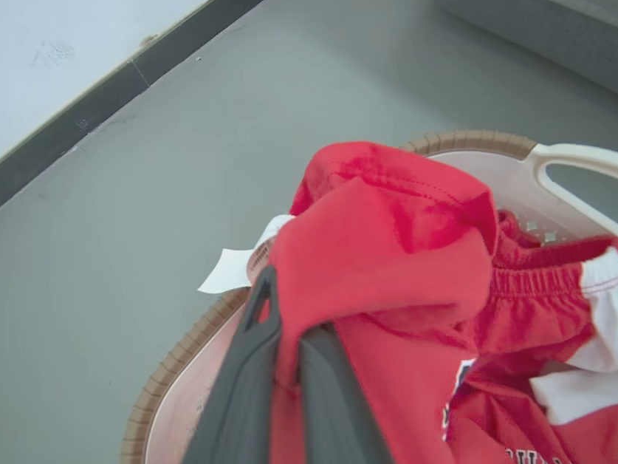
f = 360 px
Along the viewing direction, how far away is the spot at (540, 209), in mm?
225
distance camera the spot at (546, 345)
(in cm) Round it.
23
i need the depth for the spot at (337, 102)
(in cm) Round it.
45
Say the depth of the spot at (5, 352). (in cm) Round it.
37
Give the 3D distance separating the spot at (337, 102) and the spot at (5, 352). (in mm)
485
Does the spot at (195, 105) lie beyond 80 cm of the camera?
Nope
